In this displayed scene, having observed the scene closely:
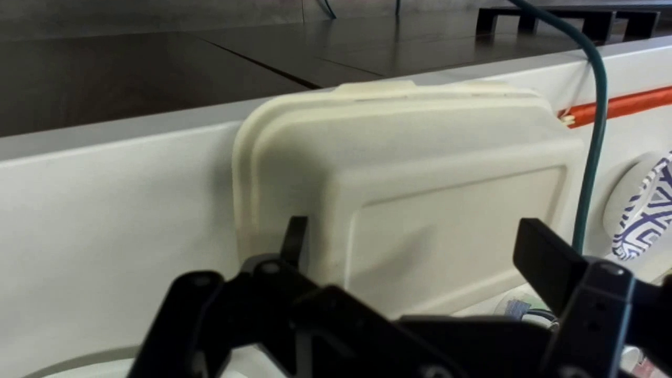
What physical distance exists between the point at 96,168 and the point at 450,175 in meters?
0.166

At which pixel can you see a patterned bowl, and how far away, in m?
(646, 210), 0.478 m

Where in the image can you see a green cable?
(597, 132)

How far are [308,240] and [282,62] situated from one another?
329mm

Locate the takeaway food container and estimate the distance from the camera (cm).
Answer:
[446,158], 18.6 cm

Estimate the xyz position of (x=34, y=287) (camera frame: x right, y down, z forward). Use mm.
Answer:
(-146, 46, 185)

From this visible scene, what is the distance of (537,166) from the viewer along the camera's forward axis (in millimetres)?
223

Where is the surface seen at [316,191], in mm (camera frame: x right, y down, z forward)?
(-9, 1, 162)

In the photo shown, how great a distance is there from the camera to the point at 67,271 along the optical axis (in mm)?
189

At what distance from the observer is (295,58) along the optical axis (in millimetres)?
461

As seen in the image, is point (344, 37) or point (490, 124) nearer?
point (490, 124)

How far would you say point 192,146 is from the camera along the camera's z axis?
19.4 centimetres

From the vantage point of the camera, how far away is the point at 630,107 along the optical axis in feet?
1.259

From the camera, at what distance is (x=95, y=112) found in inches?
11.08

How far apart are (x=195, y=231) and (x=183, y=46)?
503 mm

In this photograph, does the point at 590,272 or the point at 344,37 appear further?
the point at 344,37

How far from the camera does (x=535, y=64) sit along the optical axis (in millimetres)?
311

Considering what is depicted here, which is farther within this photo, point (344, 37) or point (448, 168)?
point (344, 37)

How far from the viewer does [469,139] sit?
0.204m

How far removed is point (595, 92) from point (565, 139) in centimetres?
15.7
